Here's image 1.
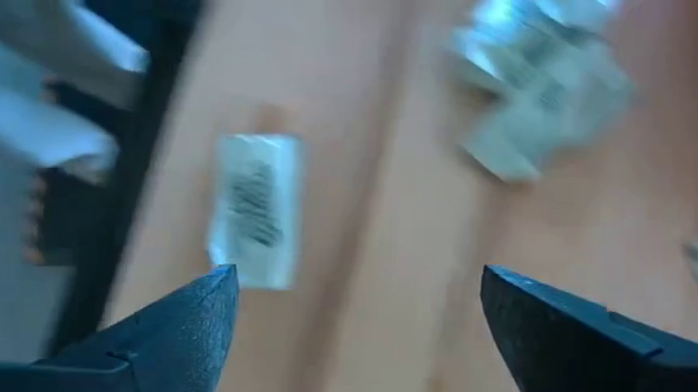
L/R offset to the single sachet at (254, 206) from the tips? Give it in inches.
left by 1.6 inches

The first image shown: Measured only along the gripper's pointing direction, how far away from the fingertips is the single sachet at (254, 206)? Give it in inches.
roughly 2.0 inches

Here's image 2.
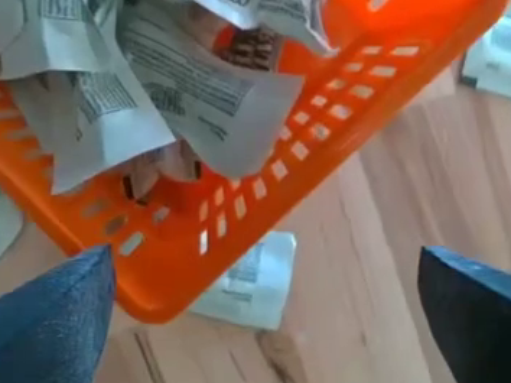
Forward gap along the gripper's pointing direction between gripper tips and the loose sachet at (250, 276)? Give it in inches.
roughly 1.9 inches

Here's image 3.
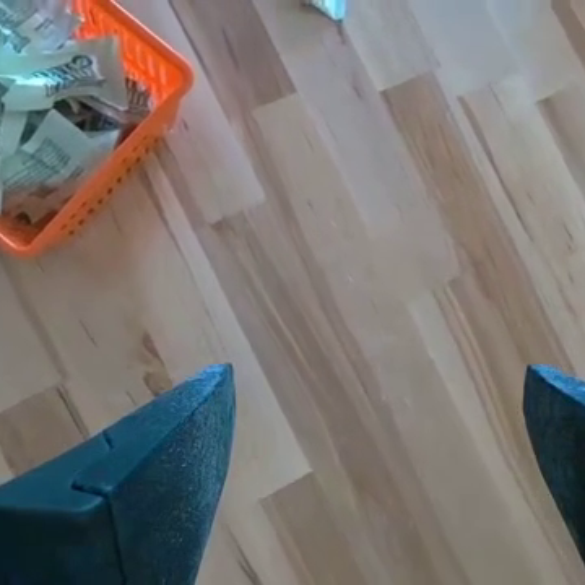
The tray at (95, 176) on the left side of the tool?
yep

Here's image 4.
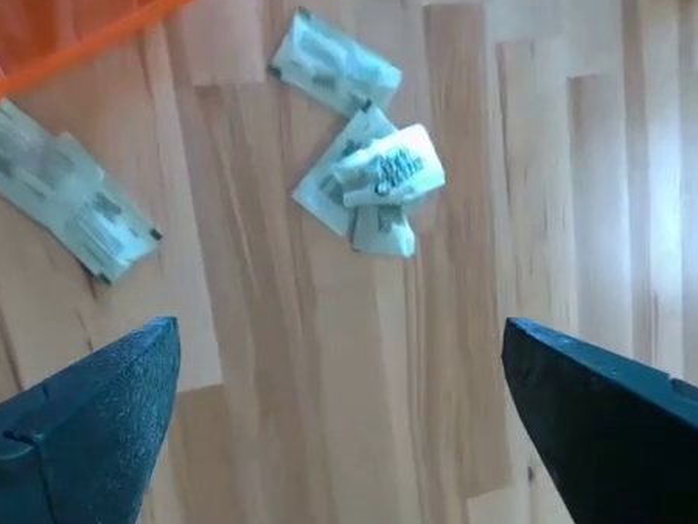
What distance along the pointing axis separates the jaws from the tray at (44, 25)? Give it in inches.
roughly 5.3 inches

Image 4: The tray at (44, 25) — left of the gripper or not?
yep

